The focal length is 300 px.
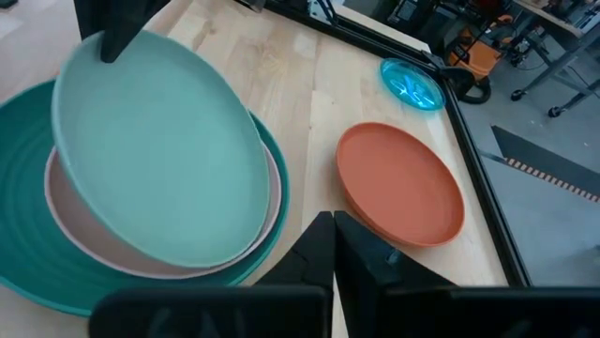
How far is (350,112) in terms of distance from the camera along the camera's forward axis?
19.65 inches

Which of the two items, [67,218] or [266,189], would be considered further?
[266,189]

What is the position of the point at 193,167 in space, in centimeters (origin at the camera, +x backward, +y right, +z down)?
(-26.0, -9.0, -0.3)

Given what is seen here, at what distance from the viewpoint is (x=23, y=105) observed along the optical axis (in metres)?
0.256

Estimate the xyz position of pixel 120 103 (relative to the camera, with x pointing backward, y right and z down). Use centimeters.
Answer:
(-21.9, -12.8, -4.8)

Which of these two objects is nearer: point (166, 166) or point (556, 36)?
point (166, 166)

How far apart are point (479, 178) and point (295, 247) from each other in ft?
1.703

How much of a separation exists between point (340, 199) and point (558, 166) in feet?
10.067

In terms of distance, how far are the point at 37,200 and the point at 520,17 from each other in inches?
147.07

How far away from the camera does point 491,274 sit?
402mm

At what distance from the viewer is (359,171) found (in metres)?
0.408

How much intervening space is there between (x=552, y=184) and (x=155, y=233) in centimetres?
299.5

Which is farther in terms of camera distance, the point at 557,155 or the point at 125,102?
the point at 557,155

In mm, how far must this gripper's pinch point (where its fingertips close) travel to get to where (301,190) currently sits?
257

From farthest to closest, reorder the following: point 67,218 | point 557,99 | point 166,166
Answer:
point 557,99
point 166,166
point 67,218

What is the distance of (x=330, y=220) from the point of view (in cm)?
9.8

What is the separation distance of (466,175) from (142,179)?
49.5 cm

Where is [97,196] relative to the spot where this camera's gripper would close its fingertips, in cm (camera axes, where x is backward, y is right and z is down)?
(-7.3, -13.1, -0.3)

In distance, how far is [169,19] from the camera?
1.531 feet

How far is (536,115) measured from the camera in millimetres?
3097

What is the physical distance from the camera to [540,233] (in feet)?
6.388

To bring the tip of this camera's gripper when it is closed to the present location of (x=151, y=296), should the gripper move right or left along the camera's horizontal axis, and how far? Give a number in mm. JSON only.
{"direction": "left", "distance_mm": 28}

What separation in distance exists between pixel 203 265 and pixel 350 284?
0.152 metres

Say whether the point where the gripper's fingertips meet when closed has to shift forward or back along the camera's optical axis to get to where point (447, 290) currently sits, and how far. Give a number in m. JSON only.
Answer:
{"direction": "back", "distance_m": 0.071}

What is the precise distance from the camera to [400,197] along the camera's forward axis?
0.409m

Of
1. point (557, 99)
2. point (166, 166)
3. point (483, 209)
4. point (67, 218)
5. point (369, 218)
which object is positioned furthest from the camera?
point (557, 99)

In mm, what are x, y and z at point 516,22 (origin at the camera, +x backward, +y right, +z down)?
(-2834, 2007, -1381)
